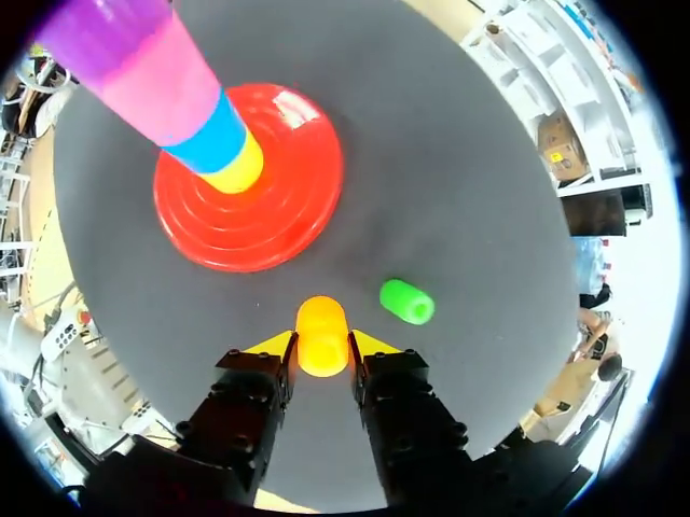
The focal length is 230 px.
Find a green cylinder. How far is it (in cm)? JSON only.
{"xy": [408, 302], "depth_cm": 15.3}
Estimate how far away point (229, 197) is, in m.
0.162
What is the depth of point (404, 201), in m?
0.200
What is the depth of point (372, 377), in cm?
7.1
